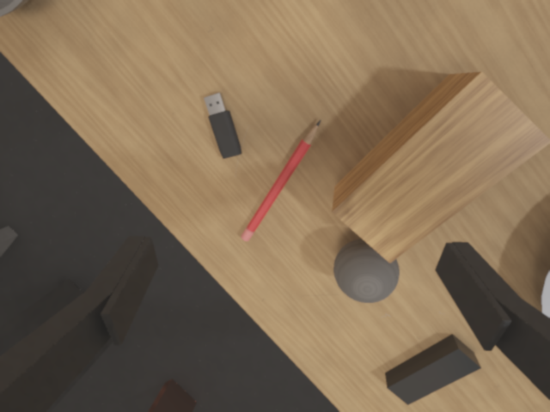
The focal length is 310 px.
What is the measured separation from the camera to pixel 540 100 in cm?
17.1

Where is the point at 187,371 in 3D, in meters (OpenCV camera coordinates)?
(-0.384, 0.729, 1.352)

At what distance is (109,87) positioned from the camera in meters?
0.221

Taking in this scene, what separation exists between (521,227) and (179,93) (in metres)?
0.243

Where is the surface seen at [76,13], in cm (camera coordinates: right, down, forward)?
(-13.3, -13.0, 20.6)

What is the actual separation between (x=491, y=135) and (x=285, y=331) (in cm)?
21.4

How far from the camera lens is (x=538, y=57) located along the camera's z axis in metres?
0.164

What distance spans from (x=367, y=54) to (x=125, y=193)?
106.2 centimetres

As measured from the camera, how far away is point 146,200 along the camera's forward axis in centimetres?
25.1

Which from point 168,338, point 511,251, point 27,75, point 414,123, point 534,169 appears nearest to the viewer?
point 414,123

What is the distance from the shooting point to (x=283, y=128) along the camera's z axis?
8.10 inches

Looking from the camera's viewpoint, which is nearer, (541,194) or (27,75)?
(541,194)

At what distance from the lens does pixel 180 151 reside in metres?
0.228

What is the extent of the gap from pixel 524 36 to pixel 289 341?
0.267m

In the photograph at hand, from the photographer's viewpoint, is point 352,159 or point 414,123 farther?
point 352,159

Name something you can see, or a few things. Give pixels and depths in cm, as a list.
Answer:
- pencil [279, 183]: 21.4 cm
- block [435, 163]: 15.1 cm
- plug [223, 126]: 20.5 cm
- ball [364, 273]: 18.8 cm

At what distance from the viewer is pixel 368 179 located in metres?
0.161

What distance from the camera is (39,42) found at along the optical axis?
21.9 centimetres
